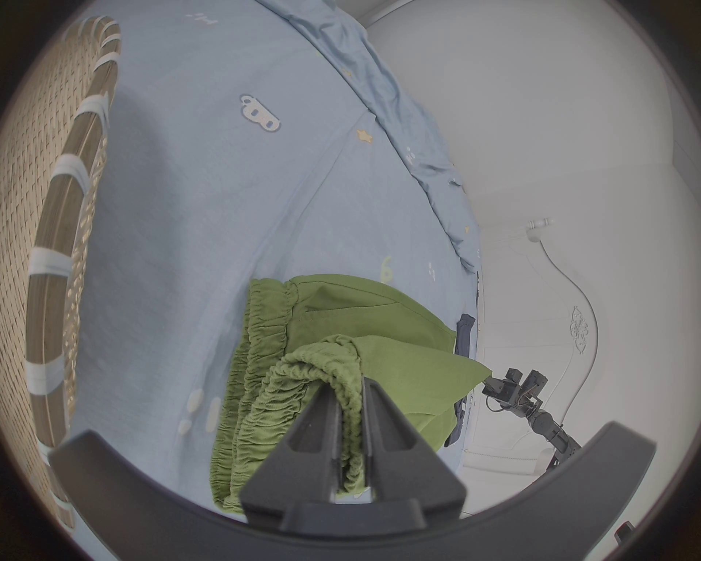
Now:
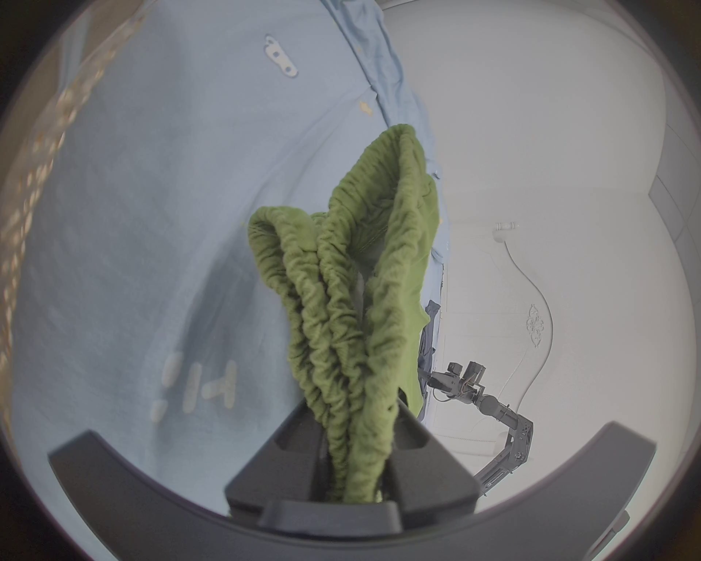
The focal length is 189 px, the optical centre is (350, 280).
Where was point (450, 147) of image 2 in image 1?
[469, 148]
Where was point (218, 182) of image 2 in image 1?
[218, 259]
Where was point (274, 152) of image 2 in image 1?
[265, 217]
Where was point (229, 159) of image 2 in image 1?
[224, 237]
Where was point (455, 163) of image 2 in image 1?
[477, 164]
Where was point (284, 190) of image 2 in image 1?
[279, 250]
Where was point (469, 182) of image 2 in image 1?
[495, 181]
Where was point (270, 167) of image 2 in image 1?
[262, 233]
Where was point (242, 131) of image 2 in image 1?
[233, 207]
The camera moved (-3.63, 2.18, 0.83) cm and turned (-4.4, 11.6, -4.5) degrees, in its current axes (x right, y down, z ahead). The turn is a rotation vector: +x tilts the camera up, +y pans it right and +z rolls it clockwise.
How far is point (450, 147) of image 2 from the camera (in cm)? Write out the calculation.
Match in image 1: (469, 148)
Lens distortion: too large to triangulate
Depth by eye ≈ 115.6 cm
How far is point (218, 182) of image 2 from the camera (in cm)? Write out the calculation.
Match in image 1: (218, 259)
Lens distortion: too large to triangulate
Depth by eye ≈ 7.8 cm
